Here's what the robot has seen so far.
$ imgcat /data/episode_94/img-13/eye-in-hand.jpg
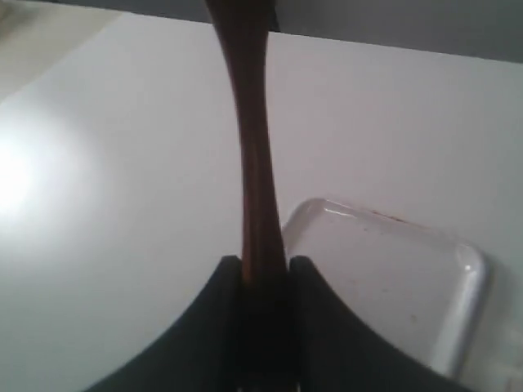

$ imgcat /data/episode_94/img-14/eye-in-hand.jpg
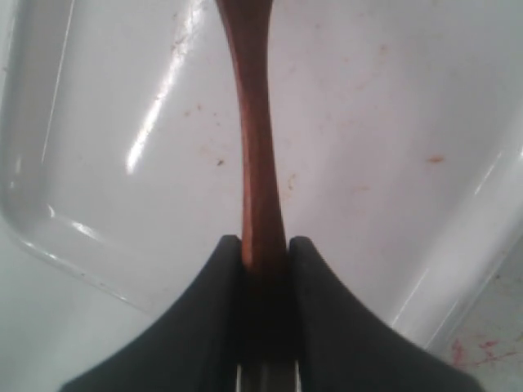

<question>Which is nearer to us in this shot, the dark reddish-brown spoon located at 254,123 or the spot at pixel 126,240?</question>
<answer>the dark reddish-brown spoon located at 254,123</answer>
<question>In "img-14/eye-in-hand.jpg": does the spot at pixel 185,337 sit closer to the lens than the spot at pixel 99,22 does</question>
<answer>yes</answer>
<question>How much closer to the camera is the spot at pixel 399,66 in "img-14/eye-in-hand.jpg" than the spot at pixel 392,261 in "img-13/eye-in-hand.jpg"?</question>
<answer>10.2 inches</answer>
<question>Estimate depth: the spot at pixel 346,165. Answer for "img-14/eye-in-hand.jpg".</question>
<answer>6.1 inches</answer>
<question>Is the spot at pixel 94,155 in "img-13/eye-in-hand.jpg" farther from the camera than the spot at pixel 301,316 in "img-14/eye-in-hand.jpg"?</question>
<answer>yes</answer>
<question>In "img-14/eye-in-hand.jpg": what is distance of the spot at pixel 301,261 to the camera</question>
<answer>3.9 inches</answer>
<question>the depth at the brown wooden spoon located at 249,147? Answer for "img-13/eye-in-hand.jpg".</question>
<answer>4.1 inches</answer>
